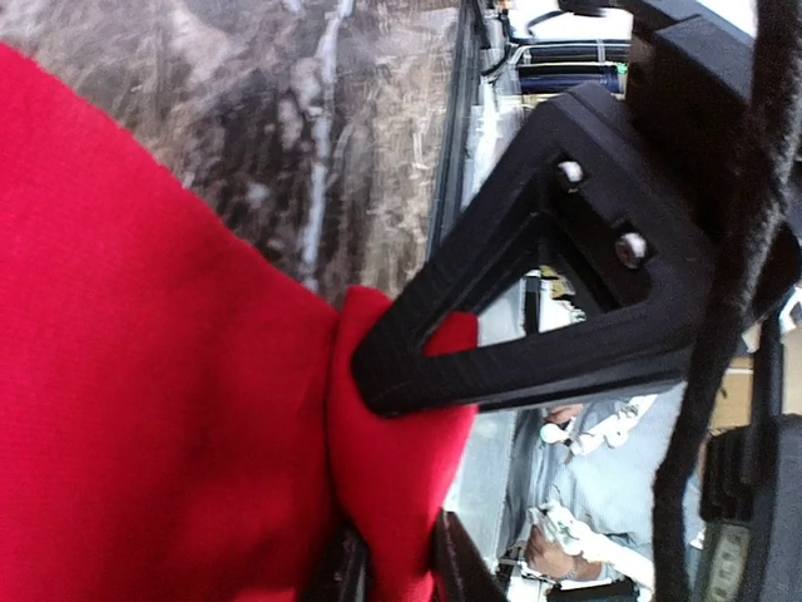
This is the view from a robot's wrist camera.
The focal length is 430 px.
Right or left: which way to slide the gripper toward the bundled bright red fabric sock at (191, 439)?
It's left for the bundled bright red fabric sock at (191, 439).

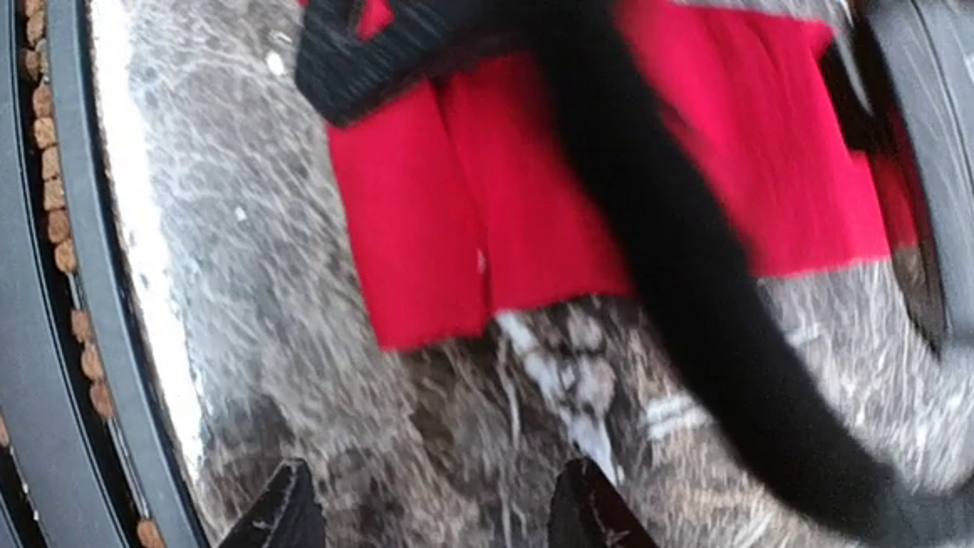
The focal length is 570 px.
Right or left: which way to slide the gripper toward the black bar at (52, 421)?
It's left for the black bar at (52, 421).

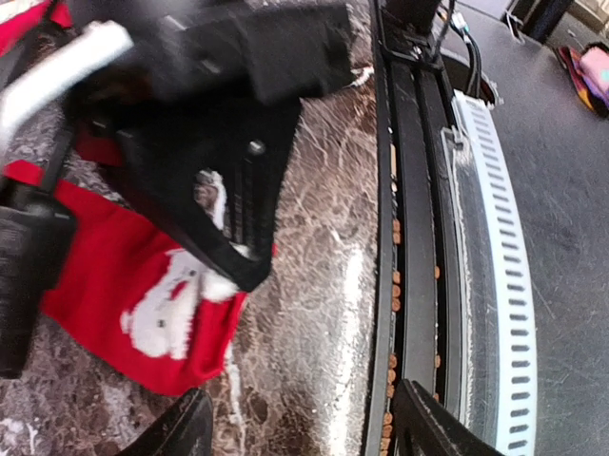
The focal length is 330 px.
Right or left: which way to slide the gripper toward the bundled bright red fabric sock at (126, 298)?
It's left for the bundled bright red fabric sock at (126, 298).

